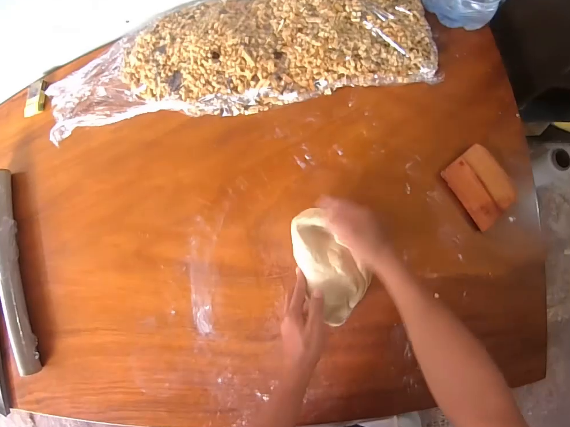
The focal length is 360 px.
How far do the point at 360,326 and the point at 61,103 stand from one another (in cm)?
85.1

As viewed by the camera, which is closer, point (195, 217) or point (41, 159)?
point (195, 217)

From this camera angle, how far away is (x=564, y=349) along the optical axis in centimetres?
120.9

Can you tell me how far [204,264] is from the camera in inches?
25.48

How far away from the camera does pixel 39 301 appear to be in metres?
0.715

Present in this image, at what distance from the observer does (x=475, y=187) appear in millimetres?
579

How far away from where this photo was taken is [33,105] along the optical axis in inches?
28.79

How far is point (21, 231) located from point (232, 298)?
0.609m

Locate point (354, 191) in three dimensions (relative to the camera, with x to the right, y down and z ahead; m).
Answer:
(0.123, -0.039, 0.623)

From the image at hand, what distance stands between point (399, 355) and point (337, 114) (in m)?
0.458

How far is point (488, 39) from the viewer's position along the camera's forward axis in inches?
23.82

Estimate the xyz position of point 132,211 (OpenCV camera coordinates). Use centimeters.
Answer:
(-31.3, -1.1, 68.6)

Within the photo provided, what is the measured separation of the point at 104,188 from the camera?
0.701 metres

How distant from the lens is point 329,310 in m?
0.551

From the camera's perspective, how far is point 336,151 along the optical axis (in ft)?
2.076

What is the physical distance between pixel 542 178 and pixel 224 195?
4.172ft

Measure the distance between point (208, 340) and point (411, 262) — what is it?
40.7 cm

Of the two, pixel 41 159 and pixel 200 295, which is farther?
pixel 41 159

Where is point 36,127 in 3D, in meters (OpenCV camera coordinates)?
(-0.628, -0.240, 0.721)

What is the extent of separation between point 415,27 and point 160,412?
95.5 cm
